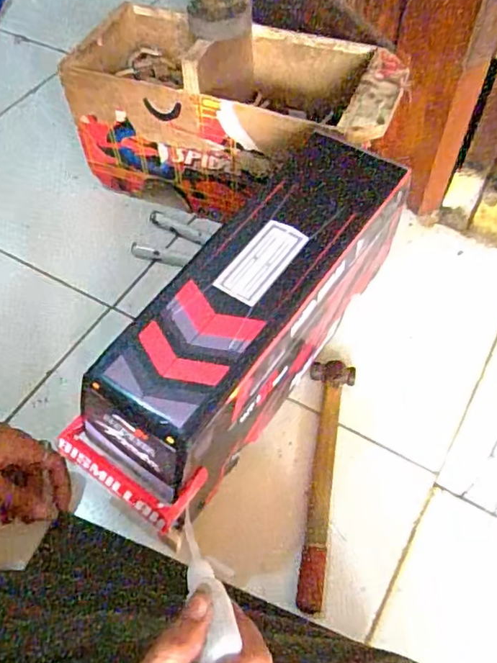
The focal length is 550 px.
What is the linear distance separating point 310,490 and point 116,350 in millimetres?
229

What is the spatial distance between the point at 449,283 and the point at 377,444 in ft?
0.748

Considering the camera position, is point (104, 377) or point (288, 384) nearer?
point (104, 377)

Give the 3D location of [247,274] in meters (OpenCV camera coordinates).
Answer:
(-0.001, -0.046, 0.439)

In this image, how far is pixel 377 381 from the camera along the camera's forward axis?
57.6 centimetres

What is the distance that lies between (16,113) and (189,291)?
627 millimetres

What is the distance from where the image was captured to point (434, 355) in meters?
0.602

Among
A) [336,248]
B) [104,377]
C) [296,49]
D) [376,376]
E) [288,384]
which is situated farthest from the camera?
[296,49]

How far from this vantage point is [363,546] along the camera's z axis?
1.570 feet

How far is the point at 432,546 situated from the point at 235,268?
0.317 metres

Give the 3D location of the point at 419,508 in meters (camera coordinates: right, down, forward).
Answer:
(0.159, 0.165, 0.508)

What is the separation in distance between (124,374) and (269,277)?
0.449 ft

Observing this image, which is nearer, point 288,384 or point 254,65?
point 288,384

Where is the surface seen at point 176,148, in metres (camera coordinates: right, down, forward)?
(-0.085, -0.215, 0.642)

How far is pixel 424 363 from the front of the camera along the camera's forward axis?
1.953 feet

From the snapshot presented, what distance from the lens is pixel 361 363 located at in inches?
22.82

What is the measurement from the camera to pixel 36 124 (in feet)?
2.805

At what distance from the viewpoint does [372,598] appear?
46.4cm

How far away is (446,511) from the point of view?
20.55 inches

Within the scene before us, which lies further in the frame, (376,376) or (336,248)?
(376,376)

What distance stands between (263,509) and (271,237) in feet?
0.812

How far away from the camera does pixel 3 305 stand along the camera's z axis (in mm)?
654

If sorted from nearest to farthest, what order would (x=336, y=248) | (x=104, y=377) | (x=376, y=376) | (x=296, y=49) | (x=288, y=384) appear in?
(x=104, y=377), (x=336, y=248), (x=288, y=384), (x=376, y=376), (x=296, y=49)
